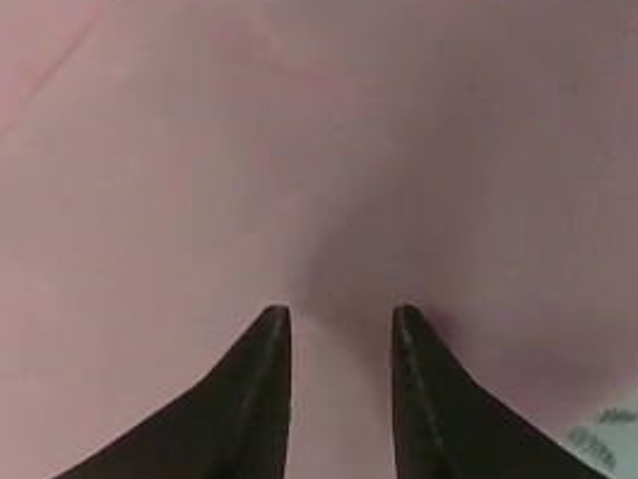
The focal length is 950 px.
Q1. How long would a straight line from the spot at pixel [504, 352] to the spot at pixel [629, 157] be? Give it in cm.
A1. Estimated: 4.0 cm.

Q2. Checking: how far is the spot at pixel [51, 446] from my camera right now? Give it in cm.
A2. Depth: 20.0 cm.

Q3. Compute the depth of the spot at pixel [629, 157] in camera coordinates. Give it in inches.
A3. That's 5.3 in.

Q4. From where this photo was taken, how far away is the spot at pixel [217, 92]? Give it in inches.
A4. Approximately 5.9 in.

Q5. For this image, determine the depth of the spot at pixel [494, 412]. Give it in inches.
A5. Looks like 3.9 in.

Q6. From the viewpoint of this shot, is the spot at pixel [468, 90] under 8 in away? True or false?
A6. true

